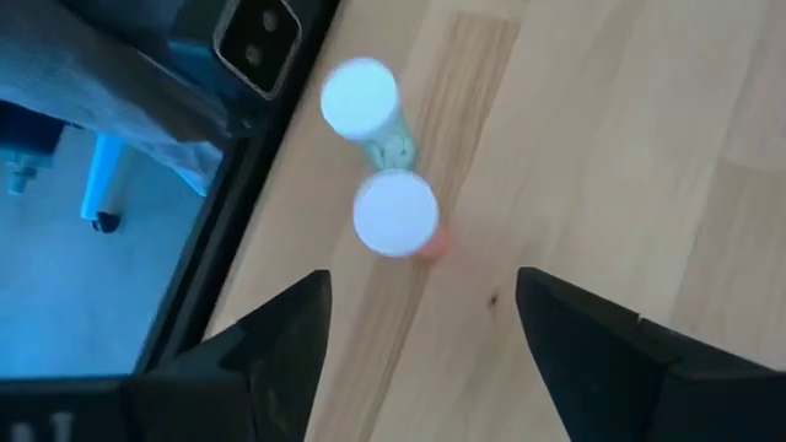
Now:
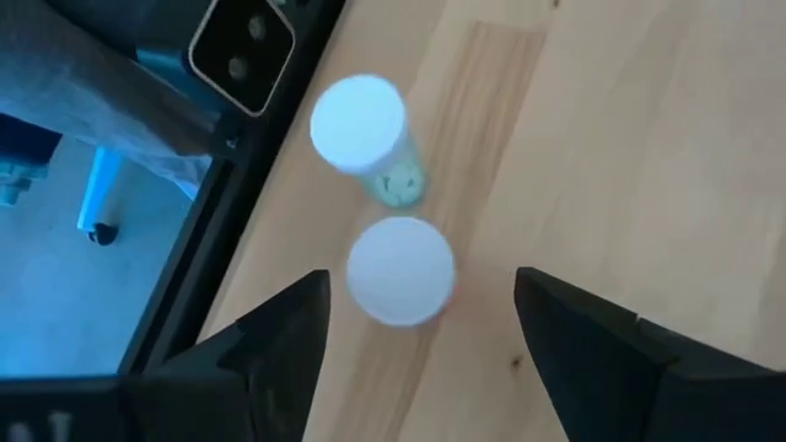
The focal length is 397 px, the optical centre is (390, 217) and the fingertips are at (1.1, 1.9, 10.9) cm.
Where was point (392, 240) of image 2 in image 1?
[389, 190]
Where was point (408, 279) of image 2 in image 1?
[403, 220]
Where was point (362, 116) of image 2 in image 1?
[364, 93]
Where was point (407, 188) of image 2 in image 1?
[400, 156]
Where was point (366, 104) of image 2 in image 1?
[367, 82]
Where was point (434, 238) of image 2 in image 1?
[422, 190]
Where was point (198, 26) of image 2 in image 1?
[221, 20]
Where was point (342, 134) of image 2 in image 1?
[348, 107]
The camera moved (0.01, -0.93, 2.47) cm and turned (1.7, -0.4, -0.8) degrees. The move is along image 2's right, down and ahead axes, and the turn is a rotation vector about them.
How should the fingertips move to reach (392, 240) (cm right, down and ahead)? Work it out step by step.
Match in image 1: (389, 190)
Lens distortion: small
With the camera's turn undone = (389, 190) rotated by (-1.7, 0.4, 0.8) degrees = (392, 202)
Parallax in y = 202 - 240 = -38 px
Pixels from centre = 202 - 217 = -15 px
Depth = (focal length × move down - pixels from centre × move ahead) / parallax = (397 × (-0.93) - (-15) × 2.47) / (-38) = (-369.21 - (-37.05)) / (-38) = -332.16 / (-38) = 8.7 cm
Right of the camera = (x - centre x) × depth / focal length = (392 - 390) × 8.7 / 397 = 0.0 cm
Down from the camera = (y - centre y) × depth / focal length = (240 - 217) × 8.7 / 397 = 0.5 cm
Offset = (right, down, depth) - fingertips = (0.0, 0.5, 8.7) - (1.1, 1.9, 10.9) = (-1.1, -1.4, -2.2) cm
Between the fingers? no
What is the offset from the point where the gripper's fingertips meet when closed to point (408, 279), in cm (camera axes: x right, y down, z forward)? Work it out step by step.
Match in image 1: (403, 220)
Lens distortion: small
With the camera's turn undone = (403, 220) rotated by (-1.7, 0.4, 0.8) degrees = (406, 232)
Parallax in y = 232 - 279 = -47 px
Pixels from centre = 232 - 217 = 15 px
Depth = (focal length × move down - pixels from centre × move ahead) / parallax = (397 × (-0.93) - 15 × 2.47) / (-47) = (-369.21 - 37.05) / (-47) = -406.26 / (-47) = 8.6 cm
Right of the camera = (x - centre x) × depth / focal length = (408 - 390) × 8.6 / 397 = 0.4 cm
Down from the camera = (y - centre y) × depth / focal length = (279 - 217) × 8.6 / 397 = 1.3 cm
Offset = (right, down, depth) - fingertips = (0.4, 1.3, 8.6) - (1.1, 1.9, 10.9) = (-0.7, -0.6, -2.3) cm
Between the fingers? maybe
